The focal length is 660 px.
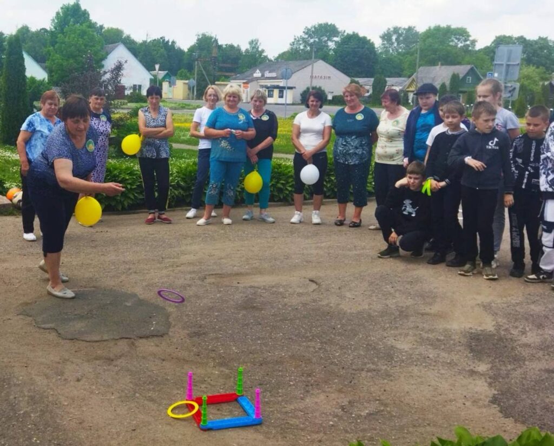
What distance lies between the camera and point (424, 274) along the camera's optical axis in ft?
23.0

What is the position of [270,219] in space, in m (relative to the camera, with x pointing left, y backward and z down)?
(0.10, -9.42, -0.05)

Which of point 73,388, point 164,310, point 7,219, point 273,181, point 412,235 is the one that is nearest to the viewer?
point 73,388

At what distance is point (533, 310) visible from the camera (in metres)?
5.97

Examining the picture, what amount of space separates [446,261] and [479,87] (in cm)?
196

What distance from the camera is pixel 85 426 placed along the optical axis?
11.9 feet

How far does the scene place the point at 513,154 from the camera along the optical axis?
22.9 feet

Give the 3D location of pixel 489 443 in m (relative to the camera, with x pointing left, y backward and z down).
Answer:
(-0.75, -2.31, 0.77)

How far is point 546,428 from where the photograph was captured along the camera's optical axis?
12.6 feet

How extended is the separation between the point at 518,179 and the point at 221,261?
3.29 metres

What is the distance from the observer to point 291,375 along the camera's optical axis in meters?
4.45

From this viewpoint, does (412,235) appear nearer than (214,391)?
No

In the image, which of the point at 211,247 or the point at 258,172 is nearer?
the point at 211,247

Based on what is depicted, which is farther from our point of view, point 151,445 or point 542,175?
point 542,175

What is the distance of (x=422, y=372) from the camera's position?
459 centimetres

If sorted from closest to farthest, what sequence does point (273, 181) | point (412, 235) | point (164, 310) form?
1. point (164, 310)
2. point (412, 235)
3. point (273, 181)

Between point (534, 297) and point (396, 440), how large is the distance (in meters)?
3.27

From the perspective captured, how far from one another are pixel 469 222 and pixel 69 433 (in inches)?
189

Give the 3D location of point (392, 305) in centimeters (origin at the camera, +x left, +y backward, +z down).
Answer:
(-105, -598, 75)

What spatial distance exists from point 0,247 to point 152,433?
4637 millimetres

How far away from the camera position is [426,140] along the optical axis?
26.3 feet

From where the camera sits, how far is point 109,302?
18.9ft

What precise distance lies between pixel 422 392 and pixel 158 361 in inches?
71.1
